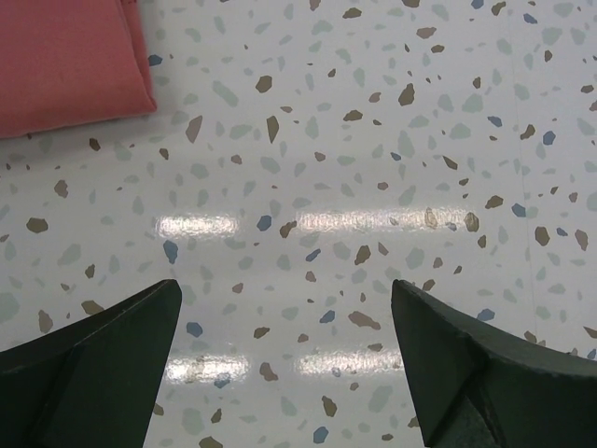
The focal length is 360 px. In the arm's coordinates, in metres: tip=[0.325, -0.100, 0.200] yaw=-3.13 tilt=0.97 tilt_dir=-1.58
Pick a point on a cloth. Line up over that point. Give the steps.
Cloth: pixel (76, 67)
Spot straight below the gripper: (287, 279)
Gap right in the image ≈ -0.157 m
Gap up in the image ≈ 0.158 m
Image right, in the arm's axes = (cos(yaw), sin(yaw)) = (cos(-3.13), sin(-3.13)) = (-1.000, -0.012)
Image up, in the arm's axes = (-sin(yaw), cos(yaw)) = (0.012, -1.000)
Move = gap right × image right + gap up × image up = -0.157 × (-1.000, -0.012) + 0.158 × (0.012, -1.000) = (0.159, -0.156) m
New position = tip + move = (0.325, -0.100) + (0.159, -0.156) = (0.484, -0.256) m
Length of the move = √(0.159² + (-0.156)²) = 0.223 m
Already lined up (within 0.02 m)? 0.223 ≥ 0.02, so no
